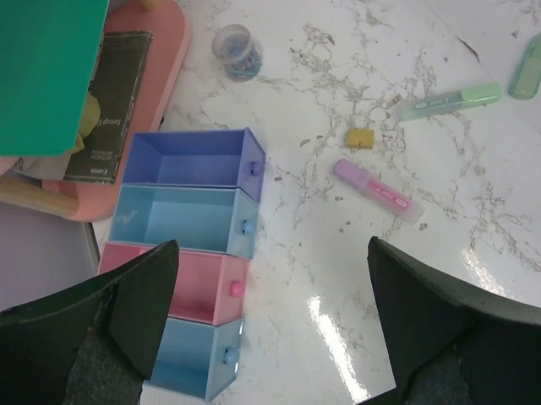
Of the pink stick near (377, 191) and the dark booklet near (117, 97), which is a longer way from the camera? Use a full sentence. Comparing how far the pink stick near (377, 191) and the dark booklet near (117, 97) are from the camera, the farther is the dark booklet.
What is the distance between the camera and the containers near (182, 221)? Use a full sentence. The image puts the containers near (182, 221) at a depth of 468 millimeters.
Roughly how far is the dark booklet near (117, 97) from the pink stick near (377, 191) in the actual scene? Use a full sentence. The Euclidean distance from the dark booklet near (117, 97) to the pink stick near (377, 191) measures 411 millimeters.
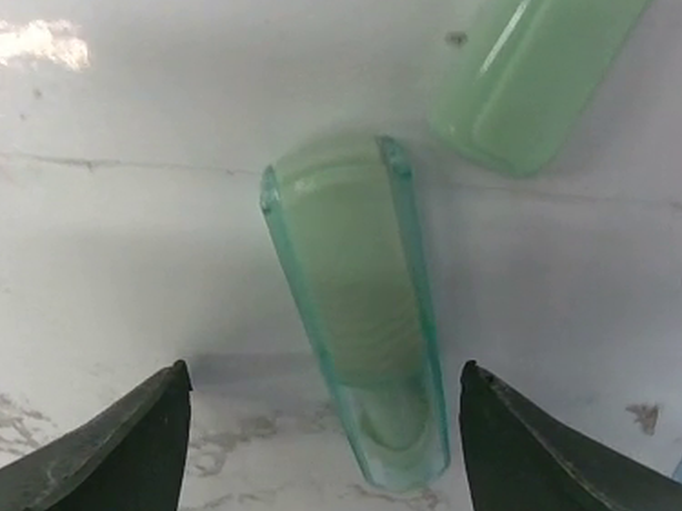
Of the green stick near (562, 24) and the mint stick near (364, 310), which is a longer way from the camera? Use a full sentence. Comparing how far the green stick near (562, 24) and the mint stick near (364, 310) are from the camera, the farther is the mint stick.
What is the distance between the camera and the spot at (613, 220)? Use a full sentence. The image puts the spot at (613, 220) at a depth of 145 millimeters.
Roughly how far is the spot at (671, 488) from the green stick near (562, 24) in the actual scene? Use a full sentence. The Euclidean distance from the spot at (671, 488) to the green stick near (562, 24) measures 67 millimeters.
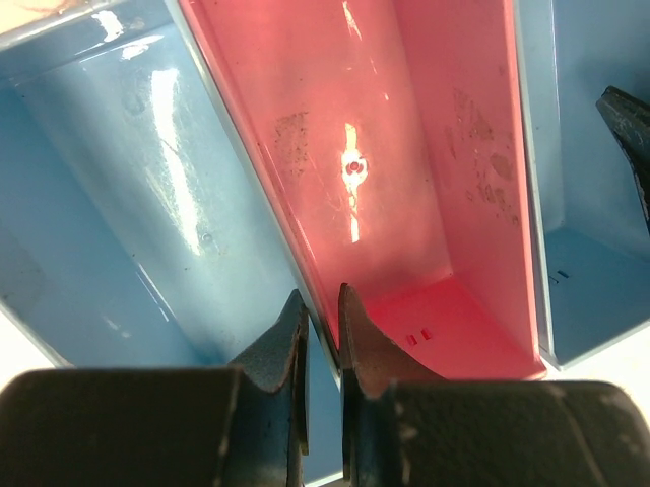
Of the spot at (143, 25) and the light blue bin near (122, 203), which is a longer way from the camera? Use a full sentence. Comparing how far the spot at (143, 25) and the light blue bin near (122, 203) are from the camera, the farther is the light blue bin near (122, 203).
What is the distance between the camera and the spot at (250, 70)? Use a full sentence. The image puts the spot at (250, 70) at a depth of 152 millimeters.
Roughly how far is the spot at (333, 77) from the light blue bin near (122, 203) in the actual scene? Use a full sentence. The Euclidean distance from the spot at (333, 77) to the light blue bin near (122, 203) measures 105 millimeters.
